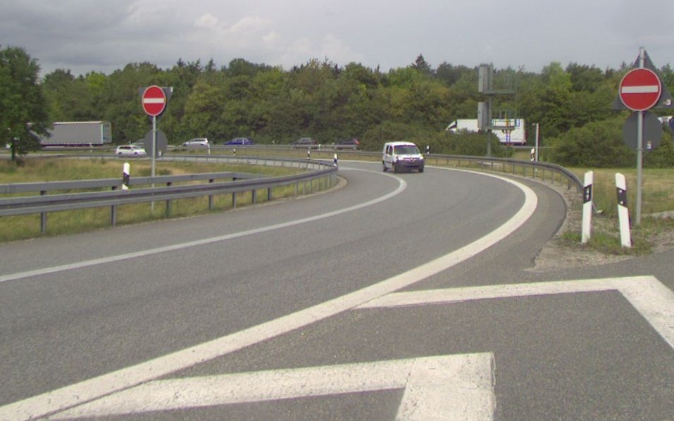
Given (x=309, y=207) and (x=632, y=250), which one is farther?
(x=309, y=207)

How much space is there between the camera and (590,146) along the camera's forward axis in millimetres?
46046

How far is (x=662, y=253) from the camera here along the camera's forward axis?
9.65 m

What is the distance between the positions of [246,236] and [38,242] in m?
3.43

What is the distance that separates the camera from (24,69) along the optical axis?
71045 millimetres

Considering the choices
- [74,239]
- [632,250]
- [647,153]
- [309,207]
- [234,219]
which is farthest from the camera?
[647,153]

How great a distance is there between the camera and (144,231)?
42.0 ft

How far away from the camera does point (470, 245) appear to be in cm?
1027

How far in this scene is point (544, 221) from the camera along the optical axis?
44.2 ft

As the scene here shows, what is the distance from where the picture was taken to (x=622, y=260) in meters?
9.04

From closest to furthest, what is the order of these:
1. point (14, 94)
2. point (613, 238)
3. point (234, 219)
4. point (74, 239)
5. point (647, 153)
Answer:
1. point (613, 238)
2. point (74, 239)
3. point (234, 219)
4. point (647, 153)
5. point (14, 94)

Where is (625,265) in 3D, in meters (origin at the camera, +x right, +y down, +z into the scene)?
(3.39, 0.60, 8.65)

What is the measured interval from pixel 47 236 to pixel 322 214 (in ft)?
19.9

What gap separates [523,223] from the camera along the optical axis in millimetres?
13110

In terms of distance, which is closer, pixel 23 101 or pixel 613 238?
pixel 613 238

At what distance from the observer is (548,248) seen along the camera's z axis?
10.0 m

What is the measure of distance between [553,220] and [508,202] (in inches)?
177

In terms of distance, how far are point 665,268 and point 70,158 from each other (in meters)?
77.0

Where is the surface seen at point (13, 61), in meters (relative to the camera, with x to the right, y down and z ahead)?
(-34.78, -15.34, 71.78)

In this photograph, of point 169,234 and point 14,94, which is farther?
point 14,94

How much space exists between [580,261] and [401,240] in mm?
2810

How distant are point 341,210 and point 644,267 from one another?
8803mm

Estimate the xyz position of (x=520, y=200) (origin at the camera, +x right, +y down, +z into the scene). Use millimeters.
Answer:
(4694, -272, 18456)
